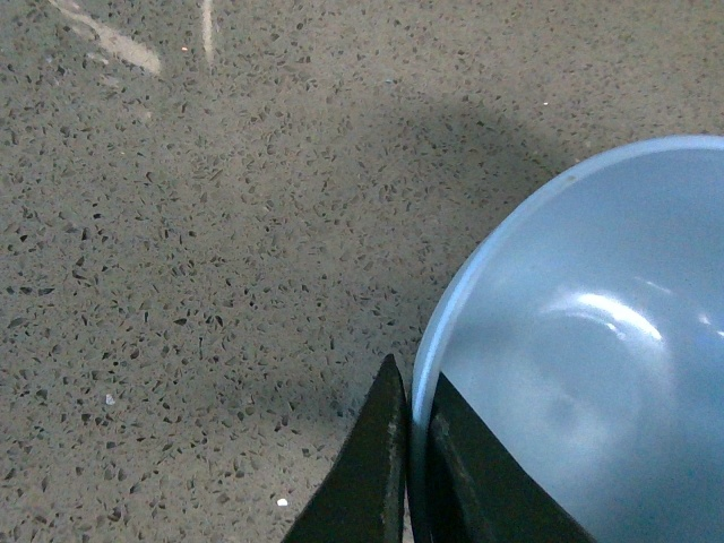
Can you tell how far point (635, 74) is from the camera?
about 19.9 cm
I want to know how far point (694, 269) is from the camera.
about 12.4 cm
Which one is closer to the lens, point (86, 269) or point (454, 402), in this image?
point (454, 402)
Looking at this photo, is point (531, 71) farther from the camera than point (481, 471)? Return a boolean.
true
